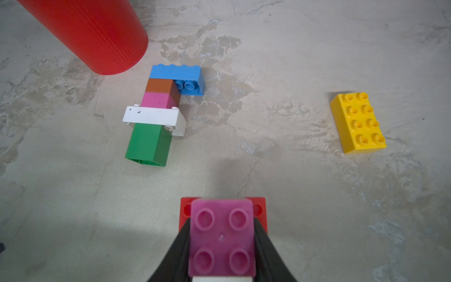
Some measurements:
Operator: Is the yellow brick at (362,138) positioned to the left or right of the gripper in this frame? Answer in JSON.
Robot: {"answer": "right"}
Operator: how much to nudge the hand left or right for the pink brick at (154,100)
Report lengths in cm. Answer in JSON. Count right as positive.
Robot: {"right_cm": -8.4}
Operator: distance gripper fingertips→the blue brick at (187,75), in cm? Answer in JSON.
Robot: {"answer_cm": 16.8}
